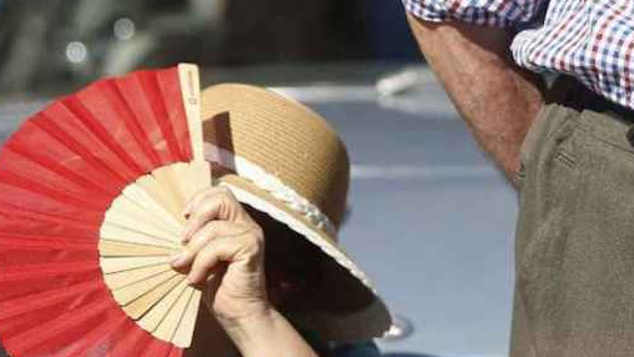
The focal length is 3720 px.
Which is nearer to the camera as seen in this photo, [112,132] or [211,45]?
[112,132]

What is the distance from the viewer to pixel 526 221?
13.1 feet

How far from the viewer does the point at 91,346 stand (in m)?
4.09

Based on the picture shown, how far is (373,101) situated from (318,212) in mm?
3265

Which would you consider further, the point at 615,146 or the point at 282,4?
the point at 282,4

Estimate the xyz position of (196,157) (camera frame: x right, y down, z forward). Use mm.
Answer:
(-131, -23, 4057)

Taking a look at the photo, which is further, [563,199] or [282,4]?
[282,4]

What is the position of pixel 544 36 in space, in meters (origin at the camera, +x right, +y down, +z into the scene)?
(0.24, -0.15, 3.94)

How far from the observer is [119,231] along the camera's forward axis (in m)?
4.06

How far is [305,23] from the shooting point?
832 centimetres

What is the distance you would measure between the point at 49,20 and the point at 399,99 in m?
1.01

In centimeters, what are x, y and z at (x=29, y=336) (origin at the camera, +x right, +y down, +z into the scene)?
(-32, 18, 416)

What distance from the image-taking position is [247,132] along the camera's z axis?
4.38m

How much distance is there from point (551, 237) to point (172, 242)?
424 mm

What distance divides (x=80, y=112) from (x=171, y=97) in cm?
15

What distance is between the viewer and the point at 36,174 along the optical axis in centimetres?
419

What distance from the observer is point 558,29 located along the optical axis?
3.91m

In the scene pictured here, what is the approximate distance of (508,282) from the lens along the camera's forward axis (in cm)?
560

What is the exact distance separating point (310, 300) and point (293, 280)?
7 centimetres

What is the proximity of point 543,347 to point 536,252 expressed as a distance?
10 cm

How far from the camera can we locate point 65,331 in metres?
4.11
